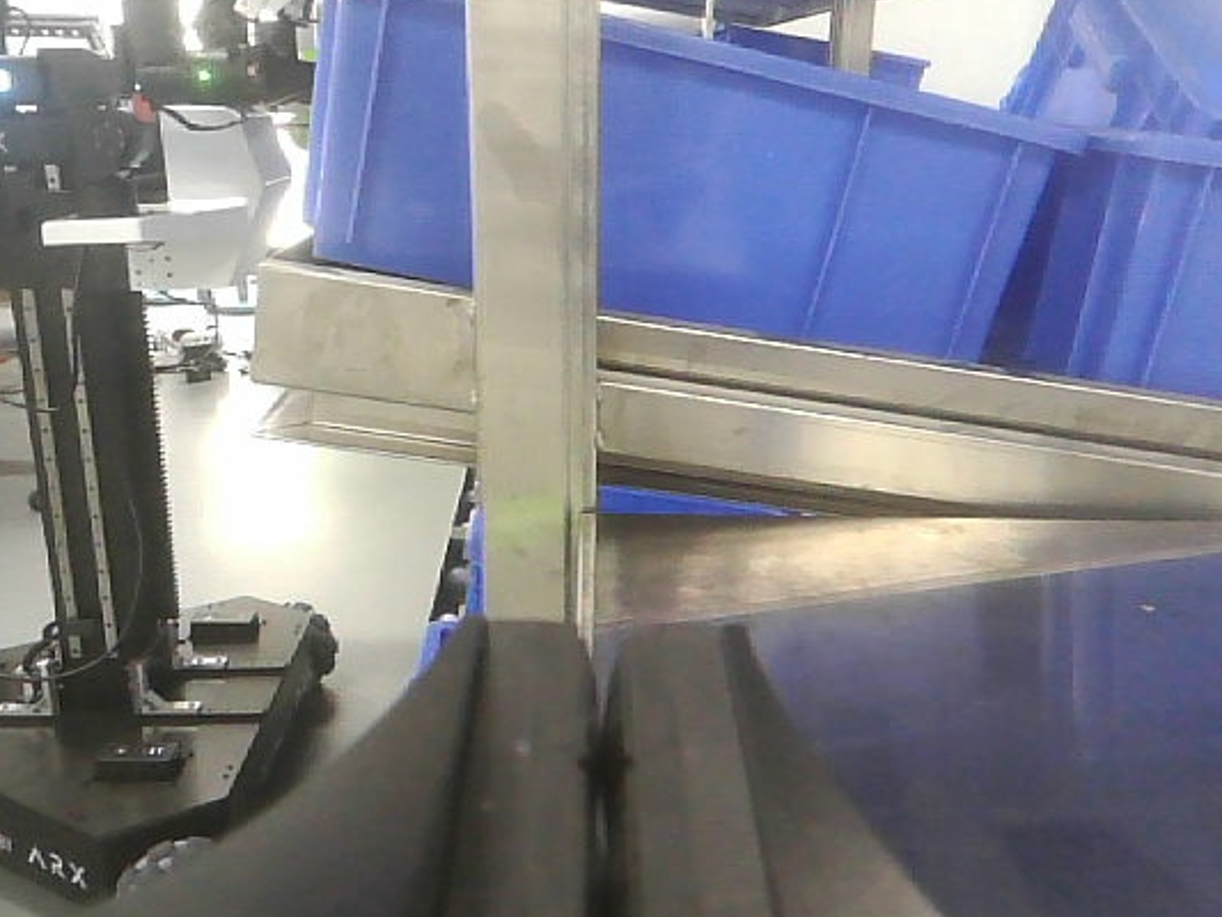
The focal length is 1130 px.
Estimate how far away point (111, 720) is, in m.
1.37
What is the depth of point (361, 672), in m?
1.71
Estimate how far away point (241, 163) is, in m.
1.21
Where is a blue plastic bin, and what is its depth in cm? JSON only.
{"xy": [1184, 280], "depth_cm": 66.2}
